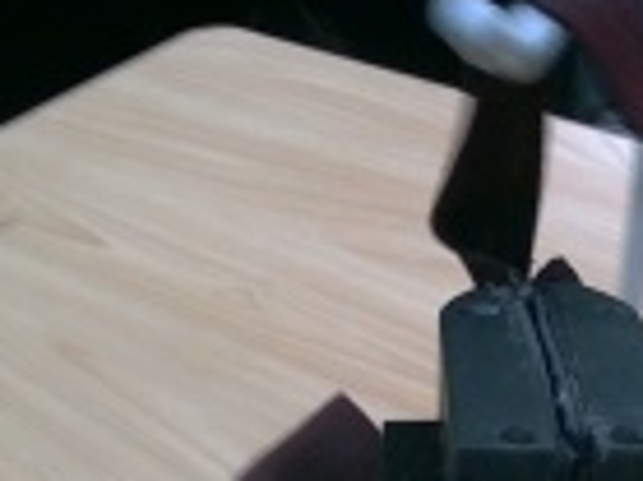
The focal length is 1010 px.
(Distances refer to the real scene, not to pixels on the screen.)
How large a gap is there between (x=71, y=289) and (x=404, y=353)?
0.144 metres

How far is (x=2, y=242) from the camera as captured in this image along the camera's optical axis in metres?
0.457

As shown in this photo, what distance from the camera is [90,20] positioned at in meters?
1.069

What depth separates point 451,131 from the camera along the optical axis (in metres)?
0.491

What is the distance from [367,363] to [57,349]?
119 millimetres

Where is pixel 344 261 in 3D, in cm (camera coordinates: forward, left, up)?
(41.5, -1.1, -0.9)

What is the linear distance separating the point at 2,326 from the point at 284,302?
109 mm

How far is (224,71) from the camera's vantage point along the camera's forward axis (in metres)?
0.577

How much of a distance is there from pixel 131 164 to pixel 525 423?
43.3 centimetres

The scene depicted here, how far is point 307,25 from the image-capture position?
1.494 meters

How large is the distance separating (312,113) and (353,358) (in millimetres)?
193

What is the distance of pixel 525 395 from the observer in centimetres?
8.7

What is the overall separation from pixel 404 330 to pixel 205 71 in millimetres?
258

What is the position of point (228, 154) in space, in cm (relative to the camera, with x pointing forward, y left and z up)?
(49.8, 4.2, 4.0)

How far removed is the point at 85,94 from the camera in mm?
569

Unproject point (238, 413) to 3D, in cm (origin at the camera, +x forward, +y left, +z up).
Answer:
(34.9, 2.7, -6.0)

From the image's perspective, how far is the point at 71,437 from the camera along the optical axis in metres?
0.351

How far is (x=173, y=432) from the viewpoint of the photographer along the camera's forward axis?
34.6cm
